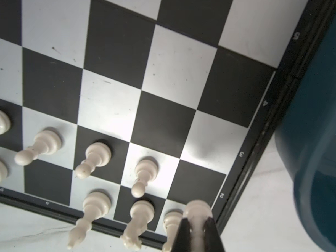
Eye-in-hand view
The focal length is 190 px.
How far into the scene is the surface at <116, 217>, counting from the camera? (Unit: inches) Tell me briefly.
That's 6.3 inches.

Work out how far the surface at <192, 97> is from the camera's viewpoint. (Unit: inches) Tell me briefly.
About 4.4 inches from the camera.

What is the true 3D distance from the surface at <192, 97> to the surface at <32, 20>? (Unit: inches) Tell me briefly.
About 3.8 inches, straight-line.

